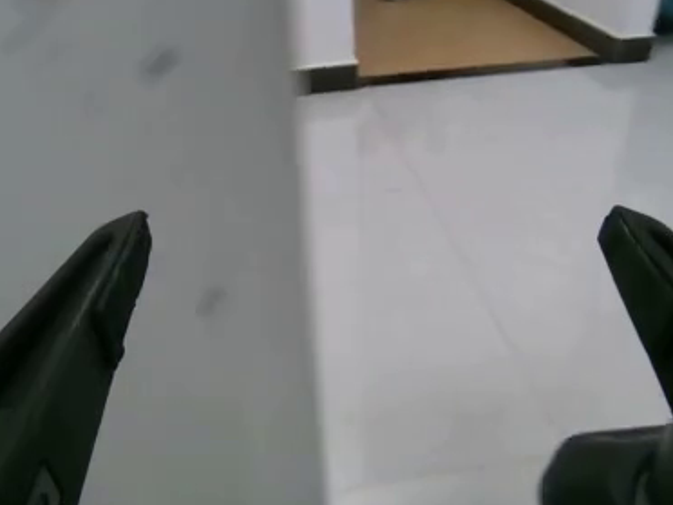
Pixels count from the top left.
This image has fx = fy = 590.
Between the point at <160, 288> and the point at <4, 183>, the nearer to the camera turns out to be the point at <4, 183>.
